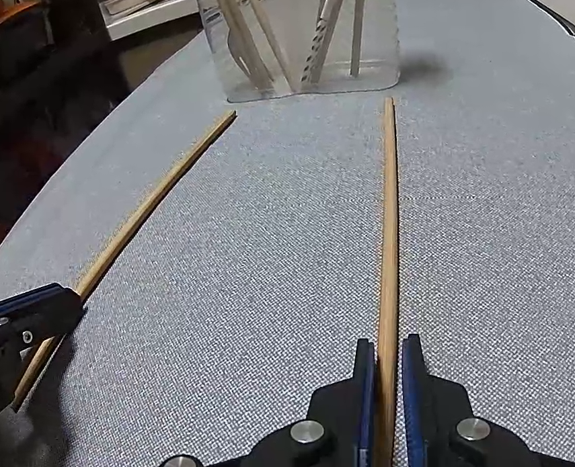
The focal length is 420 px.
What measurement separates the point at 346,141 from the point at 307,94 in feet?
0.28

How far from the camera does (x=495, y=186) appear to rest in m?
0.17

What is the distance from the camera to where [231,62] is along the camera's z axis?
0.30m

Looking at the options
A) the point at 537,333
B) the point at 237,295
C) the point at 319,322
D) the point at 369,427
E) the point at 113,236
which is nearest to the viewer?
the point at 369,427

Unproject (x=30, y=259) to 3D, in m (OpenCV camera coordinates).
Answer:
(-0.171, 0.014, 0.232)

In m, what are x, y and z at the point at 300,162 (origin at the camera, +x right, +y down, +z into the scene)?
(0.007, -0.039, 0.225)

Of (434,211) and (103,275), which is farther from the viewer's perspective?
(103,275)

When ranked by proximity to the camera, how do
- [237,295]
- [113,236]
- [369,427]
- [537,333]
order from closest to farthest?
[369,427]
[537,333]
[237,295]
[113,236]

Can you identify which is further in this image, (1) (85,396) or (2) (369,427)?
(1) (85,396)

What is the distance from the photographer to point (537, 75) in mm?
245

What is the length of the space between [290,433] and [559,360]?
8.8cm

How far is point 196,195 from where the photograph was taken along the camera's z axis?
0.23 meters

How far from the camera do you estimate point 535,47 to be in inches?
11.26

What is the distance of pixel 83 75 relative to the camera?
0.81 m

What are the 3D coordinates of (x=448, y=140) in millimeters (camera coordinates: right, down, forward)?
(85, -51, 207)

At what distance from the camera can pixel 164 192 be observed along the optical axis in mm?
241

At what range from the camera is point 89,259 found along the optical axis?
0.692ft

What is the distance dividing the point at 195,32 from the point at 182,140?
0.61 meters

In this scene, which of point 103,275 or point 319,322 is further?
point 103,275

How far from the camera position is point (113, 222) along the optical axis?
23.3 centimetres

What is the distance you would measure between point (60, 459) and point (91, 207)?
0.17 m

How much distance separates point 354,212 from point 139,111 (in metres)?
0.28

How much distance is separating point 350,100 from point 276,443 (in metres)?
0.24
